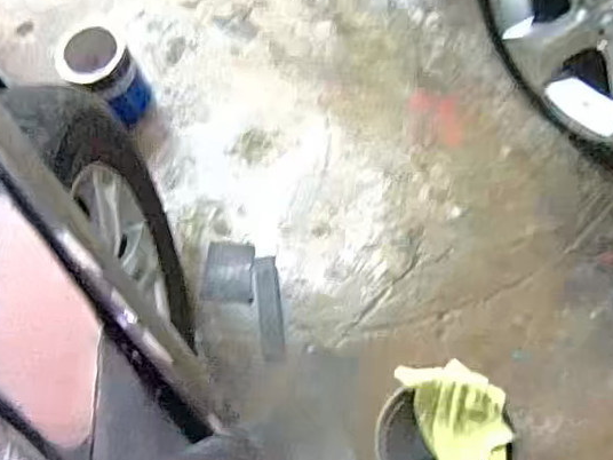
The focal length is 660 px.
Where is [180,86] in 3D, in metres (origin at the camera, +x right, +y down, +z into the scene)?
(-0.333, -0.370, 1.704)

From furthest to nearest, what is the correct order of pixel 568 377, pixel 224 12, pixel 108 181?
pixel 224 12 > pixel 568 377 > pixel 108 181

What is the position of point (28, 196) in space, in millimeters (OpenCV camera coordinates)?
(-244, -30, 554)

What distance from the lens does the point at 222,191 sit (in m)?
1.57

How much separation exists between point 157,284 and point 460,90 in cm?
85.2

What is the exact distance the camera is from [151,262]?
1268mm

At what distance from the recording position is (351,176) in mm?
1576

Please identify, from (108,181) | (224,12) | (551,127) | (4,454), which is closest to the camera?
(4,454)

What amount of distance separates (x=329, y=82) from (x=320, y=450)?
1.47 m

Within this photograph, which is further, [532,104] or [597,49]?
[532,104]

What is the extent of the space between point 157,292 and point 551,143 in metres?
0.91

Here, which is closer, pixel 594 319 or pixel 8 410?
pixel 8 410

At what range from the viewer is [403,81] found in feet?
5.45

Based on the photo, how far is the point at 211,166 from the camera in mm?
1599

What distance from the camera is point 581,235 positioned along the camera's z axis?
1.42 metres

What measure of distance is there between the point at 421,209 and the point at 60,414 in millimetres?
1130

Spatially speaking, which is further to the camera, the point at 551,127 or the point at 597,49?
the point at 551,127

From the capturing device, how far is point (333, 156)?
1.60 meters

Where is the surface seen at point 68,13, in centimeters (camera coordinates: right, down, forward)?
(-66.0, -59.5, 178.0)

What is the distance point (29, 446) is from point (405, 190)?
117.7cm

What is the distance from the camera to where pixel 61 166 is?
91.0 cm

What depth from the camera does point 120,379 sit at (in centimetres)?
57.3

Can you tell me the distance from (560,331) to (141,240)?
851mm
